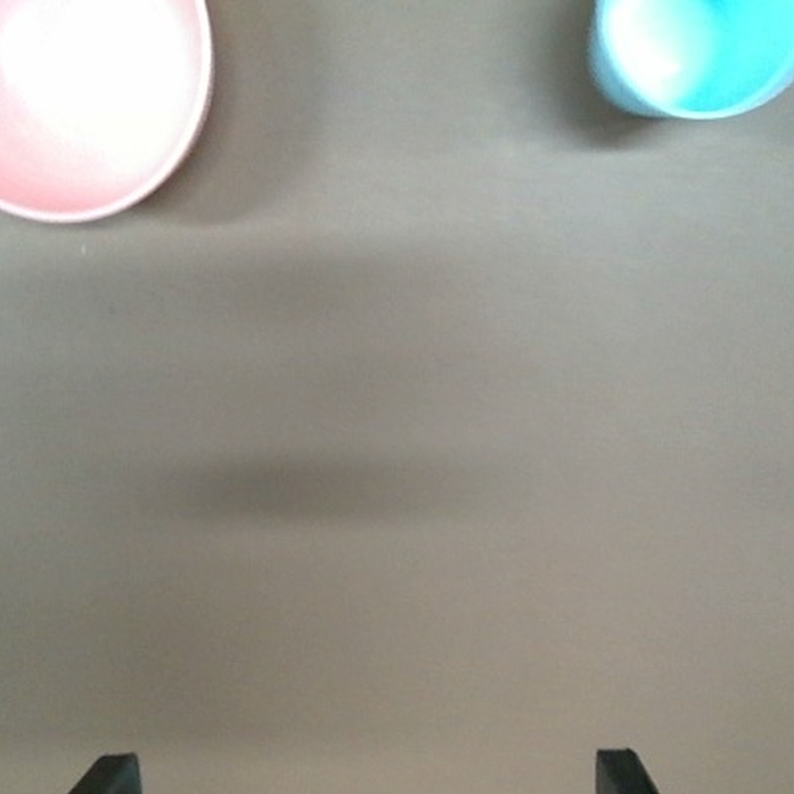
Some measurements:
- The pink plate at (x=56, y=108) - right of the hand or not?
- Nope
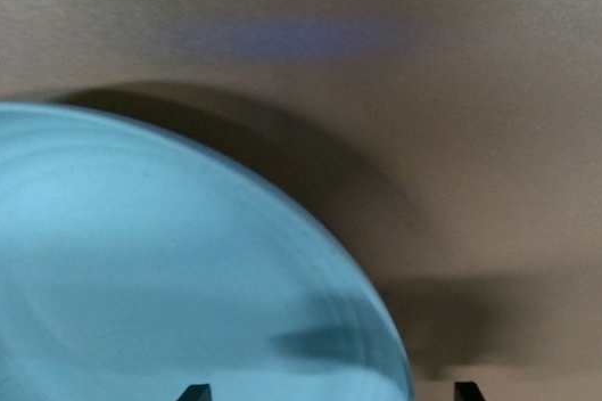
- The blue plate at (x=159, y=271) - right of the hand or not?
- Nope
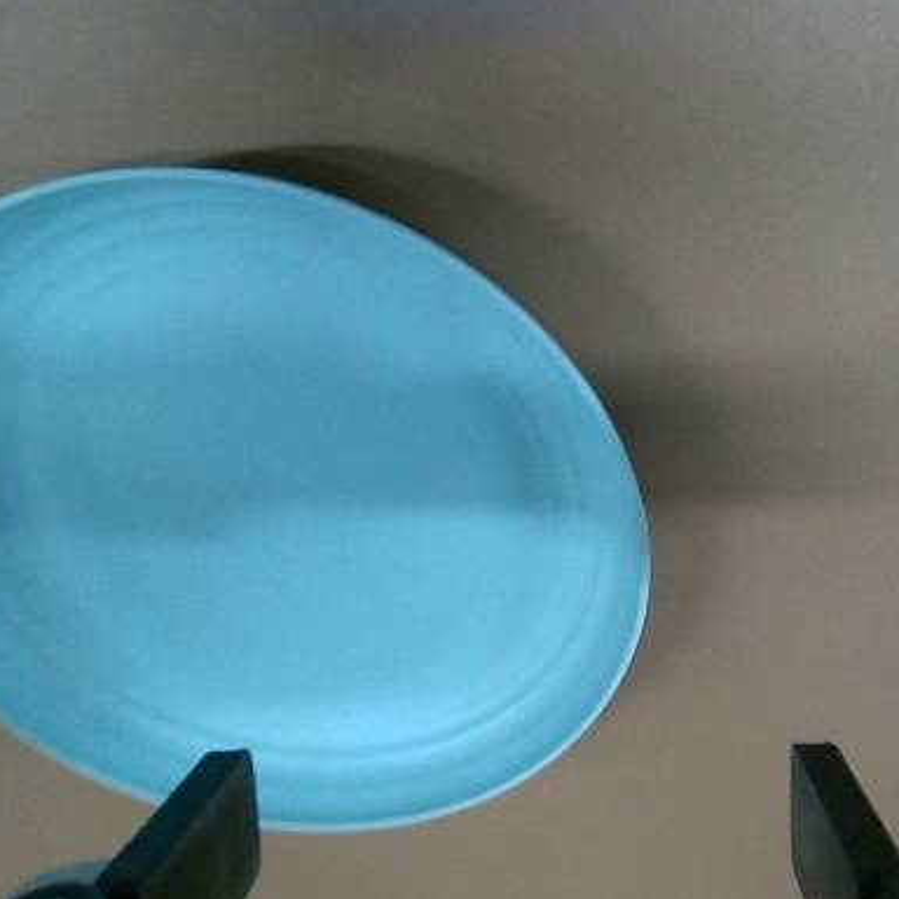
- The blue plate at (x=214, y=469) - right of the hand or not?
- Nope
